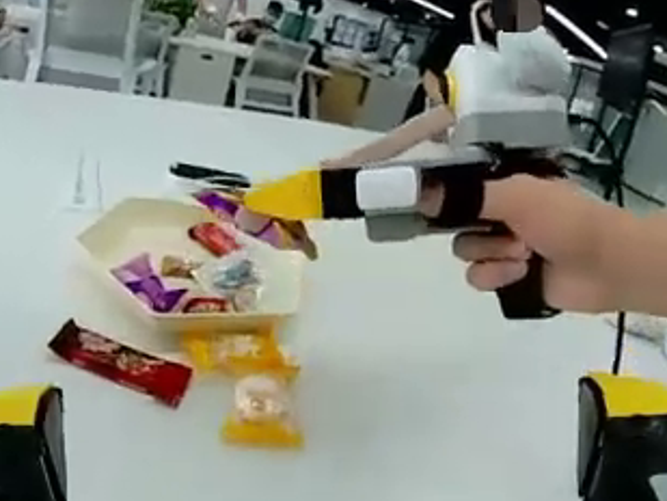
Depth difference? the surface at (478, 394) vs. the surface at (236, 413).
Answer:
9.8 centimeters
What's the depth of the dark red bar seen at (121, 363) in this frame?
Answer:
28.0 centimeters
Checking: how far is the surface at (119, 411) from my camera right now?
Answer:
25.7 centimeters
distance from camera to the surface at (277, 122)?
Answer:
111.3 centimeters
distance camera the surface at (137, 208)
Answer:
44.9 centimeters
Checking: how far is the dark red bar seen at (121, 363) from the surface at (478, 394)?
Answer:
29.3 centimeters
